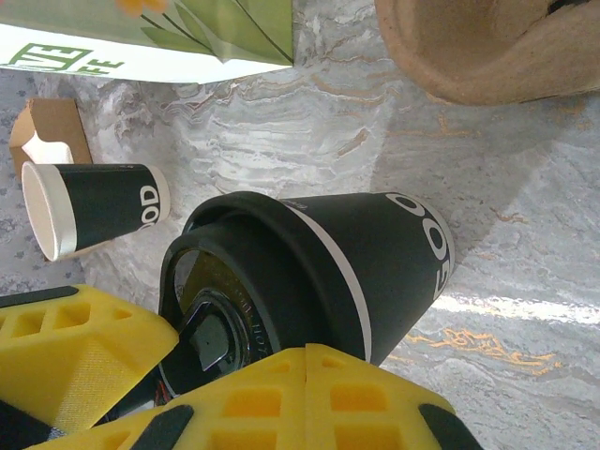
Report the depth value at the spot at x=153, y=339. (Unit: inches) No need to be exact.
Maybe 5 inches.
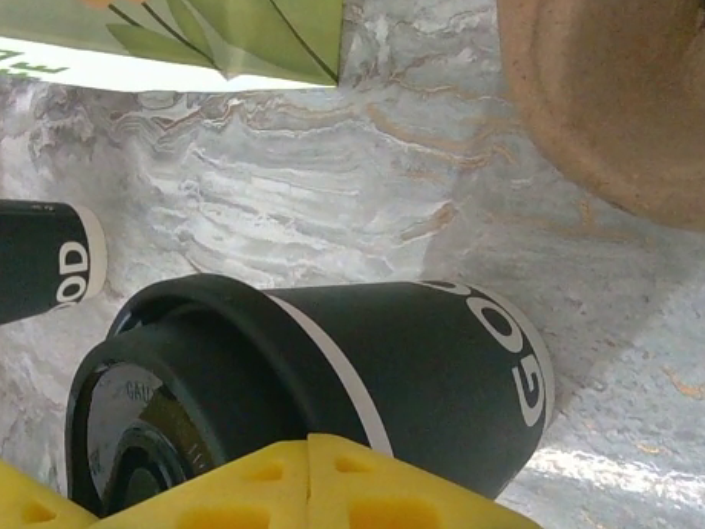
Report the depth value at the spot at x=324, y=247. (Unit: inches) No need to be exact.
Maybe 10 inches.
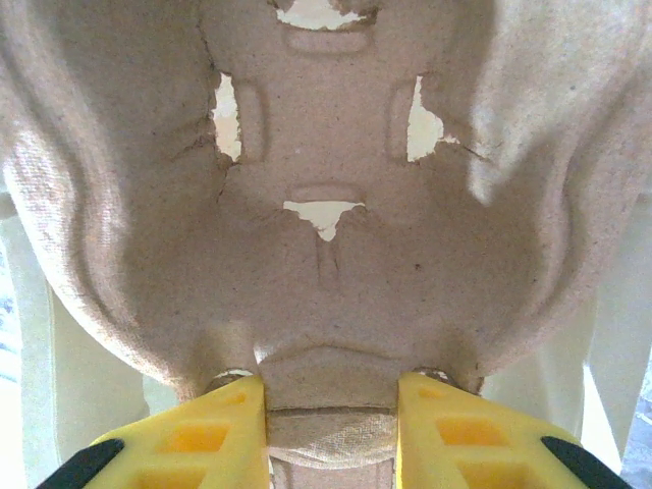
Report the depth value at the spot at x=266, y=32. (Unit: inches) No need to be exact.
Maybe 4 inches.
